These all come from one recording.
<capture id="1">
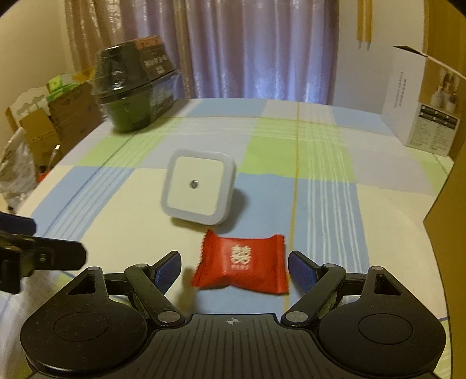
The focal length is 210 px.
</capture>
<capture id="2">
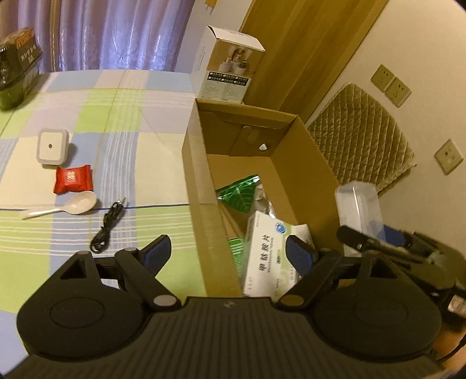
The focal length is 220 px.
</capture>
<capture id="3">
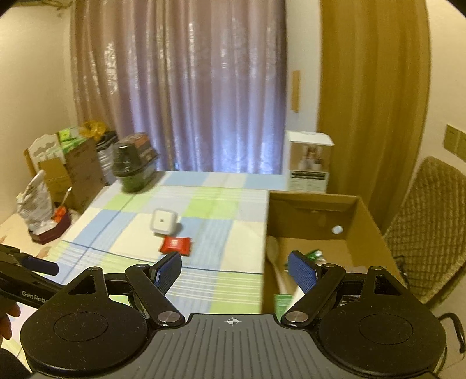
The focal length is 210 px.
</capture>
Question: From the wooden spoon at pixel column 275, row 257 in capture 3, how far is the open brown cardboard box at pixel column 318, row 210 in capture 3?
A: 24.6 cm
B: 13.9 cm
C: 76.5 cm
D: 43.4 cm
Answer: B

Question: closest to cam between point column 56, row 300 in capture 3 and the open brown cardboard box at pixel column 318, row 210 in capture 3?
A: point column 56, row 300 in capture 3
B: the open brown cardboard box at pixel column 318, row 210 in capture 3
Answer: A

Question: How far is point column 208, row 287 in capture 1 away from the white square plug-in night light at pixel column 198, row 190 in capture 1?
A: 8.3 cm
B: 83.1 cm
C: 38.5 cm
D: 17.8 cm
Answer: A

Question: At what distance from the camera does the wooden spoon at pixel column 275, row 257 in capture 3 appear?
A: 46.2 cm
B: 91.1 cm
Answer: A

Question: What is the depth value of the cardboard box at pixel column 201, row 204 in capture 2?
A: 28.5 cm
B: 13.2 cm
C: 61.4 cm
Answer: A

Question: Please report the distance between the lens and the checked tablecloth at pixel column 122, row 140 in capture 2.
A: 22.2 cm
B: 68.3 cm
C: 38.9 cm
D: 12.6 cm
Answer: C

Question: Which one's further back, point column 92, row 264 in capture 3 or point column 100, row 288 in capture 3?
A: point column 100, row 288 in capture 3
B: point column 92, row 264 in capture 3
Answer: B

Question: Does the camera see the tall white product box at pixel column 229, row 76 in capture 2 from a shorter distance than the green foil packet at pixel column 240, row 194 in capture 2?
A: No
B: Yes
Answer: A

